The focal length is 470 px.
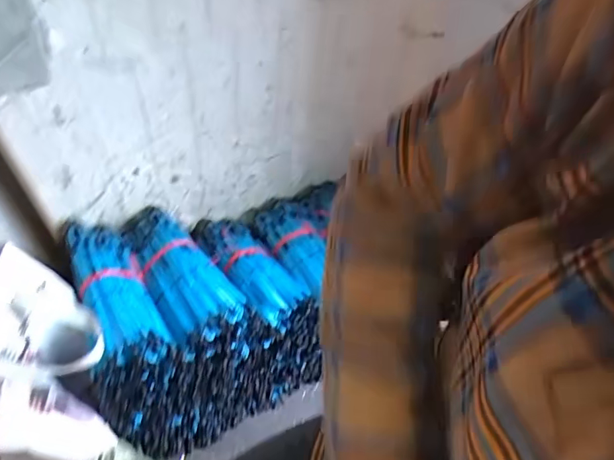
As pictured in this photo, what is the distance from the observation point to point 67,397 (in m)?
0.68

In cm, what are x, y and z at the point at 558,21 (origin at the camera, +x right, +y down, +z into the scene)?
(10.0, -8.4, 19.6)

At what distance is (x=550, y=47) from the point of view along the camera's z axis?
0.649ft

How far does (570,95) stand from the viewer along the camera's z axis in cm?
18.3

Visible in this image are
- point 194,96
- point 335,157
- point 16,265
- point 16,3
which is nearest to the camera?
point 16,3

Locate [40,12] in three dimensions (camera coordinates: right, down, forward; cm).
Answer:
(-32.3, -26.4, 55.1)

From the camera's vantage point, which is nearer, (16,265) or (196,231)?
(16,265)

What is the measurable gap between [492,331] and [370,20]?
732mm

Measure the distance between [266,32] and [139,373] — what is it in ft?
1.84

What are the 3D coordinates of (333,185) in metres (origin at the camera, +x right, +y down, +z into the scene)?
(0.056, -0.099, 1.051)

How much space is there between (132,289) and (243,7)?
0.46 m

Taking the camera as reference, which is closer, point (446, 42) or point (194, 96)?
point (194, 96)

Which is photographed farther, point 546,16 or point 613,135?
point 546,16

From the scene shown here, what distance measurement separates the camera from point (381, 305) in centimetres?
30.5

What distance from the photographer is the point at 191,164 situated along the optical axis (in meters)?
0.86

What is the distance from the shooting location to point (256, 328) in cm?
76.1

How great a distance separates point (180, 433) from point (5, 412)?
354 millimetres

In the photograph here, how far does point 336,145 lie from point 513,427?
842 mm

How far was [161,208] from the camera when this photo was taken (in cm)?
89.2

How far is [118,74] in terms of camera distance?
661 millimetres

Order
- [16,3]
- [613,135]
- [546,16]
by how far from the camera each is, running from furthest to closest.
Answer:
[16,3] → [546,16] → [613,135]

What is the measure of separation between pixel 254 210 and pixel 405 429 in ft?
2.50

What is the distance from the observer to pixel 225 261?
0.88 meters
